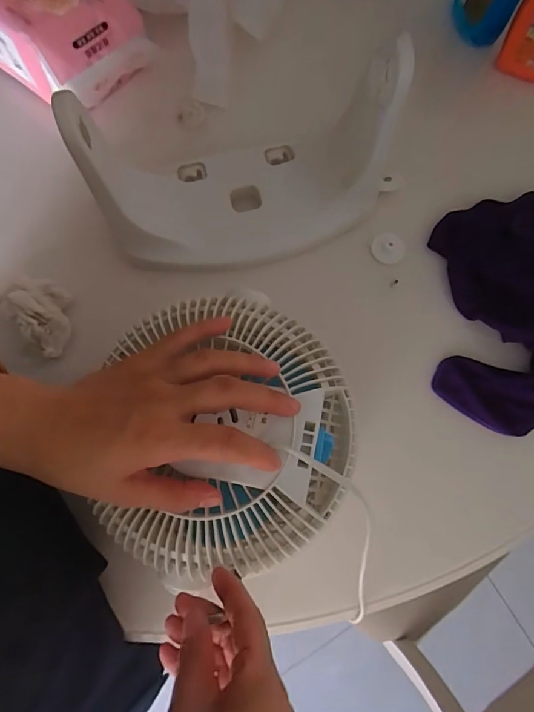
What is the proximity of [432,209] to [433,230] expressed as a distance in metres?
0.023

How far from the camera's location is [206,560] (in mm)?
260

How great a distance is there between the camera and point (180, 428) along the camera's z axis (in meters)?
0.219

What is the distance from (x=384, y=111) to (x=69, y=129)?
245 mm

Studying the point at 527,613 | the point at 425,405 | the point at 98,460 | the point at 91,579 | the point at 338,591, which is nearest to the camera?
the point at 98,460

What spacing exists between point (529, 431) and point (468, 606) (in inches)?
37.87

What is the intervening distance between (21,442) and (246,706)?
166 mm

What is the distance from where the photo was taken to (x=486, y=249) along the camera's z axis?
0.408 meters

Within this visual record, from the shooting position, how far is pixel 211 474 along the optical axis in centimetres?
25.2

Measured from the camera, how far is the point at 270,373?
0.256 meters

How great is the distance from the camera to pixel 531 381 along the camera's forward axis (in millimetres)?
375

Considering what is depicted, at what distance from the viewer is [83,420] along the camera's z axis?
0.707 feet

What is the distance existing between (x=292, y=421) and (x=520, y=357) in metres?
0.279

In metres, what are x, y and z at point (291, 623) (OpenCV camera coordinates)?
(0.021, 0.235, 0.350)

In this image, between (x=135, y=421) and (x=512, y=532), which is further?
(x=512, y=532)

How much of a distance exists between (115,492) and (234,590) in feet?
0.303

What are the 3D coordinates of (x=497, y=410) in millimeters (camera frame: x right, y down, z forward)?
(222, 53, 385)

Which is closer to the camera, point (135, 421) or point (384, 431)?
point (135, 421)

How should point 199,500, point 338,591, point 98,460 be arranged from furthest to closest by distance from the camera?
1. point 338,591
2. point 199,500
3. point 98,460

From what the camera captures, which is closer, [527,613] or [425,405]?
[425,405]

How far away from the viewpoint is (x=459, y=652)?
1015mm

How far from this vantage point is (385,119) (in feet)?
1.106

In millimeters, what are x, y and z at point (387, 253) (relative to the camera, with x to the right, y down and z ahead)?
(129, -109, 426)
